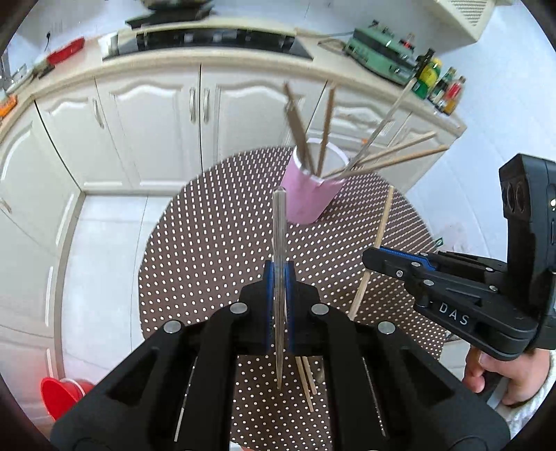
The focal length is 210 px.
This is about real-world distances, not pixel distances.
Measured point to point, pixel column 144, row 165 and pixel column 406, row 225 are 100.1 centimeters apart.
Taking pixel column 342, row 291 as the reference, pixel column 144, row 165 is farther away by 52.1 centimeters.
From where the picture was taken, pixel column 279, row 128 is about 75.3 centimeters away.
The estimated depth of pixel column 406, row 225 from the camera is 39.5 centimeters.
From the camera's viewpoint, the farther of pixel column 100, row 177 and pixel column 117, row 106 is pixel column 100, row 177.
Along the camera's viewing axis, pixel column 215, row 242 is 29.0 centimeters out.
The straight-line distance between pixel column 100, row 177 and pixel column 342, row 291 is 117.5 centimeters.
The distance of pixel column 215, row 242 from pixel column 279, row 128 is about 59.3 centimeters.
